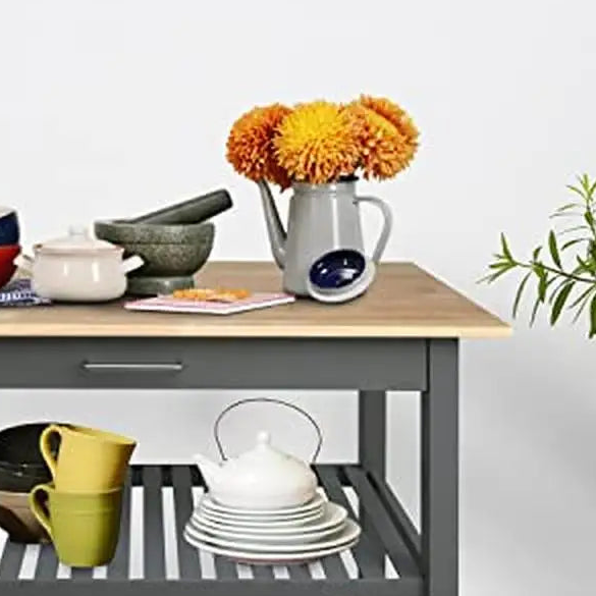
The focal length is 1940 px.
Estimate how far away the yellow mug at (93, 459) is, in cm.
283.6
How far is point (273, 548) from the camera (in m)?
2.848
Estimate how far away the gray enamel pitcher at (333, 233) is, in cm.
290.2
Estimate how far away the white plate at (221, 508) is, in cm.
290.0
